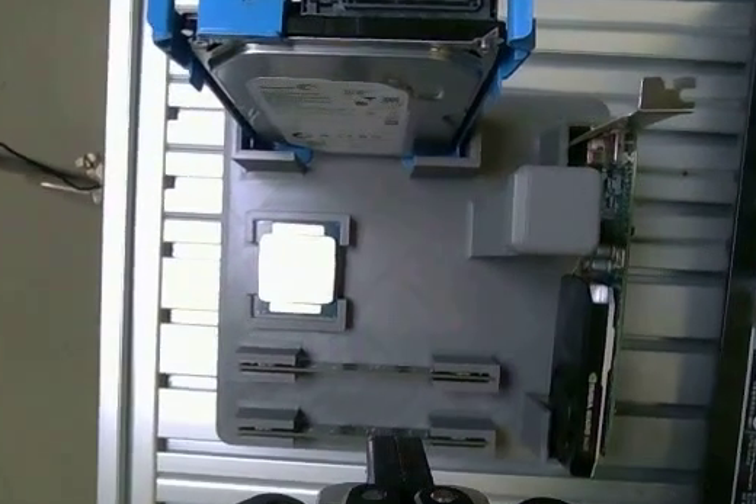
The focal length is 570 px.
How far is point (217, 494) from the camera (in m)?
0.348
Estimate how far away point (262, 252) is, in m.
0.316
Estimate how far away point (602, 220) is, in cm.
25.6
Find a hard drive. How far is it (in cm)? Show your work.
Pixel: (330, 71)
Edge pixels: (176, 60), (507, 75)
Apparent size = √((507 − 176)² + (75 − 60)²) = 331 px
Physical size ≈ 11.2 cm
Depth = focal length × physical size / apparent size = 570 × 11.2 / 331 = 19.3 cm
